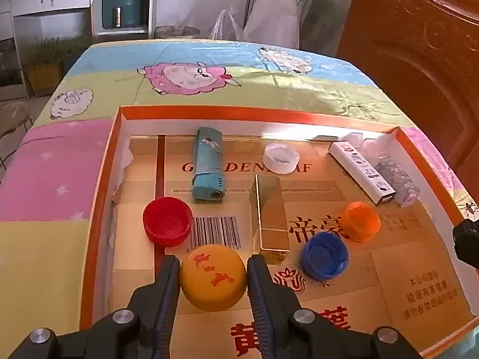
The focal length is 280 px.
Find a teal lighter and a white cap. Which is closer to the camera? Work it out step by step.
Teal lighter: at (208, 187), depth: about 18.9 cm
White cap: at (279, 157), depth: about 22.9 cm
Compare the depths: 18.9 < 22.9
Closer: teal lighter
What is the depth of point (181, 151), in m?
0.237
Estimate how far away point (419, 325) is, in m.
0.146
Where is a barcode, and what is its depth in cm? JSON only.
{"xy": [208, 229], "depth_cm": 17.9}
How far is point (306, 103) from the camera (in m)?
0.333
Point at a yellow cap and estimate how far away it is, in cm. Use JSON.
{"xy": [213, 280], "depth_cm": 11.4}
